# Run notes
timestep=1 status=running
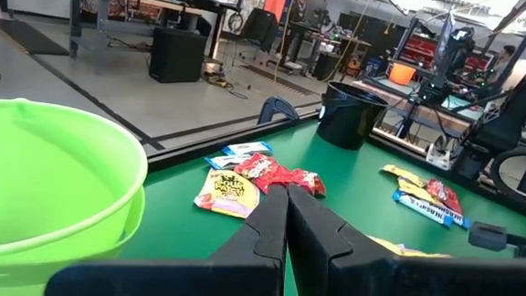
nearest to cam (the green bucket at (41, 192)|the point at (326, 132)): green bucket at (41, 192)
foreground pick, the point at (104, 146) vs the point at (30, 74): point at (104, 146)
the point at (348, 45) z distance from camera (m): 4.9
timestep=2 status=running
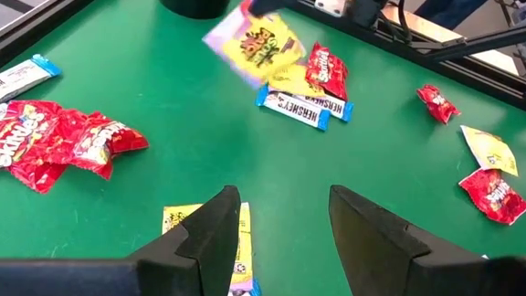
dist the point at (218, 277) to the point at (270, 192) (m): 0.2
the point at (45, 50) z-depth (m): 0.3
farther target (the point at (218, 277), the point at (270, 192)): point at (270, 192)
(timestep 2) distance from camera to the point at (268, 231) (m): 0.3
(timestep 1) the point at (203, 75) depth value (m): 4.2
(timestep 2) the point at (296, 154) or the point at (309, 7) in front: point at (296, 154)
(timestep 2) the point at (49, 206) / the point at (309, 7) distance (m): 0.5
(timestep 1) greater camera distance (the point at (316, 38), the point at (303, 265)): point at (316, 38)
